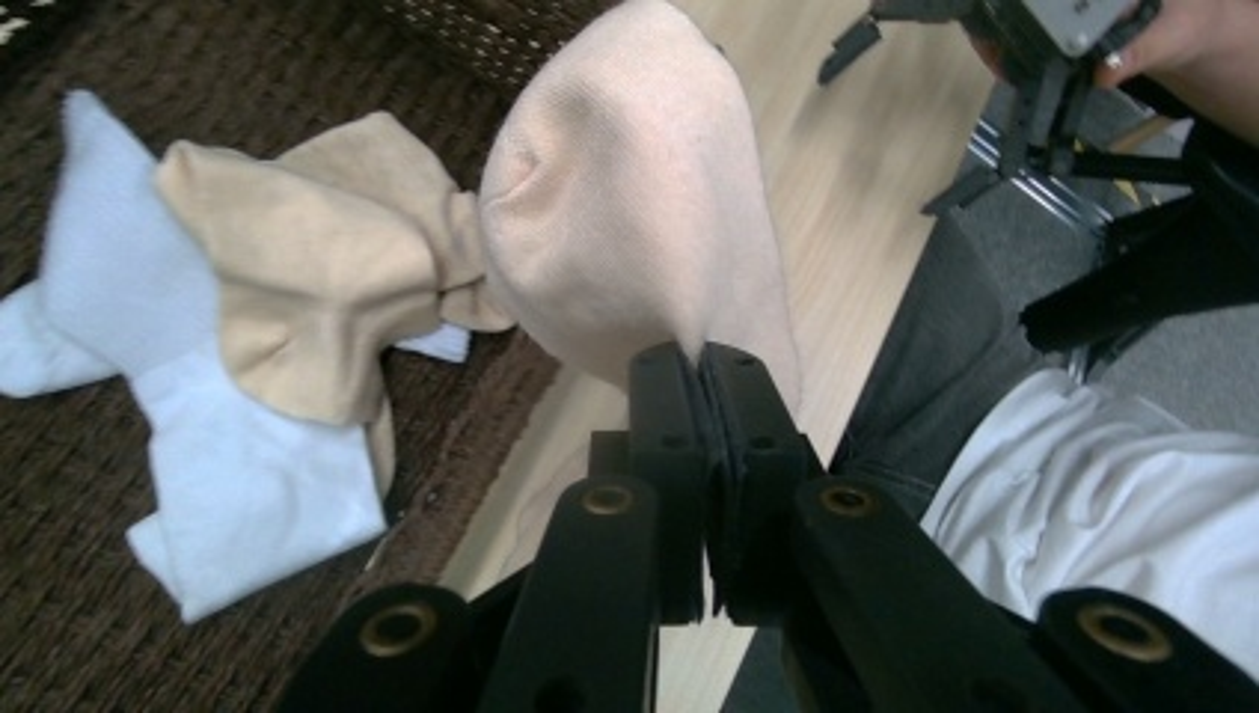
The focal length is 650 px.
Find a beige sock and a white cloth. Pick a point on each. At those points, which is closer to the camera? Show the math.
Beige sock: pixel (630, 245), depth ≈ 11.3 cm
White cloth: pixel (1094, 497), depth ≈ 41.9 cm
Compare the depths: 11.3 < 41.9
Answer: beige sock
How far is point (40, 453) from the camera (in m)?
0.252
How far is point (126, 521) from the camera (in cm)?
25.7
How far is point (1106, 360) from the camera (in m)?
1.362
